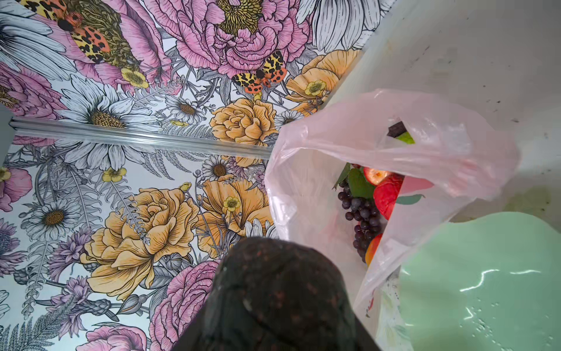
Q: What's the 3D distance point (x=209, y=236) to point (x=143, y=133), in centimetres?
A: Roughly 44.4 cm.
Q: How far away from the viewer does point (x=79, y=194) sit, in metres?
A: Roughly 0.641 m.
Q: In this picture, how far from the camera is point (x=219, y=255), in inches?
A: Roughly 28.0 in.
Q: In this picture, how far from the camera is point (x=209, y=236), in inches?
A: Roughly 28.4 in.
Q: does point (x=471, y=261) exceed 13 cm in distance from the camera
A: Yes.
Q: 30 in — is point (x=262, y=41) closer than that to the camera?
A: Yes.
